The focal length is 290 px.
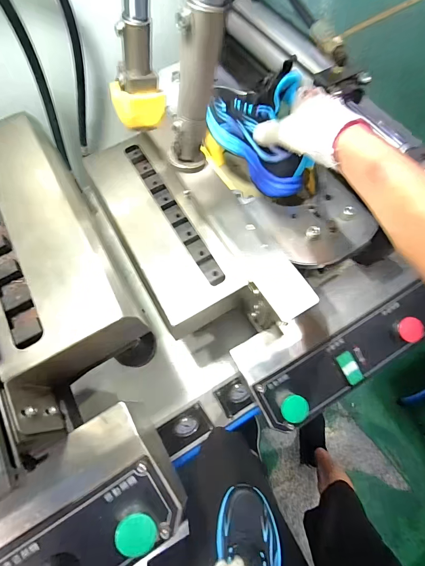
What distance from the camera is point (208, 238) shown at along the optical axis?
0.44m

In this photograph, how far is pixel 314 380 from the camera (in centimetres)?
45.4

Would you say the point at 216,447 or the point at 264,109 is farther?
the point at 216,447

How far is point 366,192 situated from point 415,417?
1.23m

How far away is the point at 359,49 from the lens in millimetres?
1953

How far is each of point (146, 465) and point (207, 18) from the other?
1.414 feet

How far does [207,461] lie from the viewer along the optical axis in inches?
21.30

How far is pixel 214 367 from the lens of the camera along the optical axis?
598mm

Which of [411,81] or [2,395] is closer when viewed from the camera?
[2,395]

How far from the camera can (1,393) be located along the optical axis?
261mm

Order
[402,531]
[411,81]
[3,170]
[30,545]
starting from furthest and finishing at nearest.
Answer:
[411,81]
[402,531]
[3,170]
[30,545]

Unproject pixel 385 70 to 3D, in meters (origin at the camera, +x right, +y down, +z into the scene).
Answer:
(1.146, -1.410, 1.912)

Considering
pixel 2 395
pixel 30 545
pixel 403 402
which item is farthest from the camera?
pixel 403 402

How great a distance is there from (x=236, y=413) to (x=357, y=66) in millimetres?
2415

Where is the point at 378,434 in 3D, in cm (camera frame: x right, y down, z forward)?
(67.6, 62.0, 117.8)

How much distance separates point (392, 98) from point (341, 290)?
212.7 centimetres

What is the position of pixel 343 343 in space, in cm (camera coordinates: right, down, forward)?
(21.1, 9.8, 46.4)

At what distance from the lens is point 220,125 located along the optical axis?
481 millimetres

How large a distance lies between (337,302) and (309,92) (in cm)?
31.0

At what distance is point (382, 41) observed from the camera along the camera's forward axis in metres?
1.84

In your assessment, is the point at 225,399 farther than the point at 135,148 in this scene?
Yes

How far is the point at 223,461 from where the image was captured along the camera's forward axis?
21.10 inches

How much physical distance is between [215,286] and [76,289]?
18.3 cm
